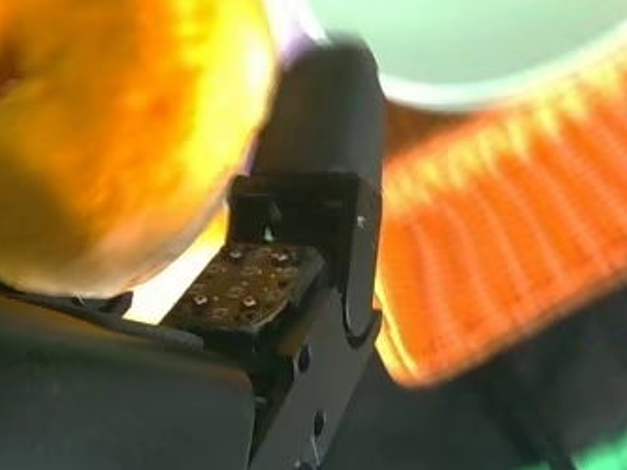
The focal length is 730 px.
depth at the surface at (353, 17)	0.241 m
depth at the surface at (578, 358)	0.878 m
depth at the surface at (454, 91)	0.246 m
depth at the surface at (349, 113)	0.118 m
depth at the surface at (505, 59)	0.258 m
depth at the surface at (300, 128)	0.118 m
